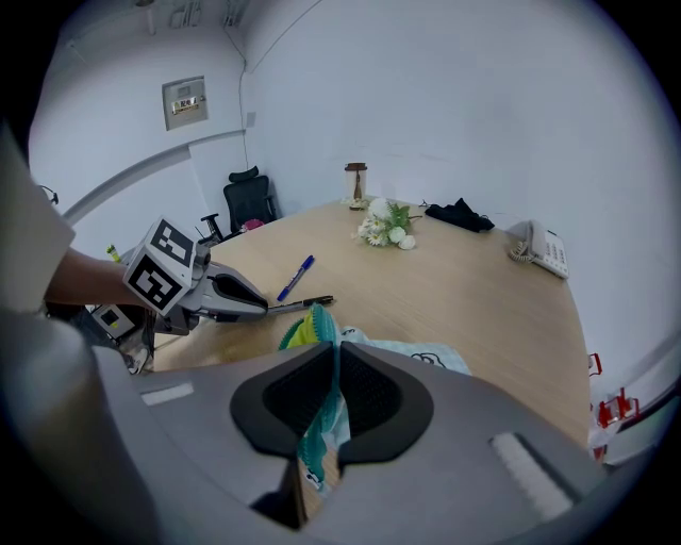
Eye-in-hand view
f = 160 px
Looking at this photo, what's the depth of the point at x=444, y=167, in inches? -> It's about 20.6 inches away.
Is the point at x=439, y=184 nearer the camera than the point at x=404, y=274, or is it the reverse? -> The nearer one is the point at x=404, y=274.
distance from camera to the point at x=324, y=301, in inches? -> Its depth is about 10.7 inches.
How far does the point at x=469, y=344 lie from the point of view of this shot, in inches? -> I'd estimate 7.3 inches.
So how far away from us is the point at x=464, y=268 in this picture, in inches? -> It's 12.4 inches away.
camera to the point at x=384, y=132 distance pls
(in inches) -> 24.0 inches, roughly.
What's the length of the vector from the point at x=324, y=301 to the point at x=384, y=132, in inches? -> They're about 32.1 inches apart.
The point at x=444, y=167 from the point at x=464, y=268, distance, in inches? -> My estimate is 19.0 inches.
